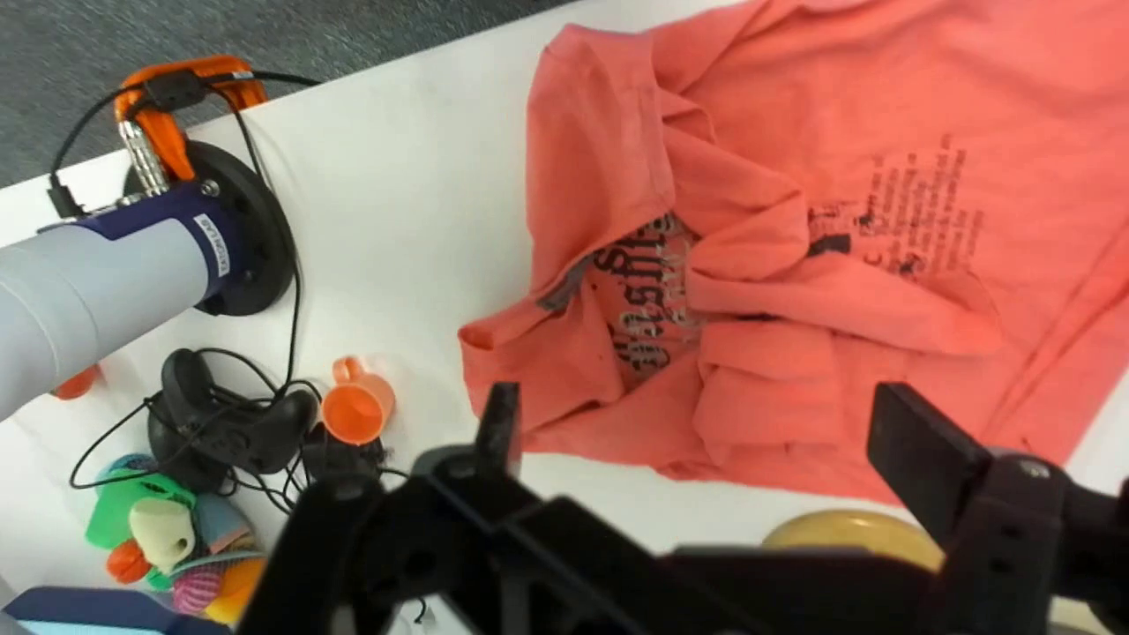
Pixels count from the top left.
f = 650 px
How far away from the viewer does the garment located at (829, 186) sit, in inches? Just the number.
16.5
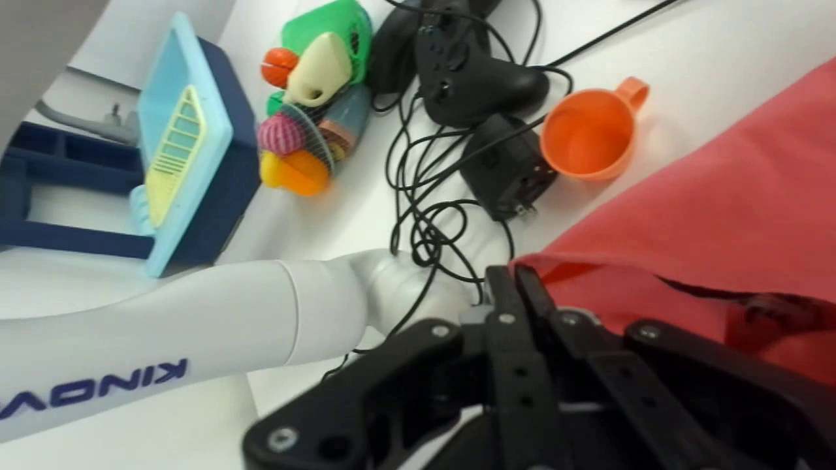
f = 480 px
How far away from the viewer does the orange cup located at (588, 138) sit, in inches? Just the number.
13.1
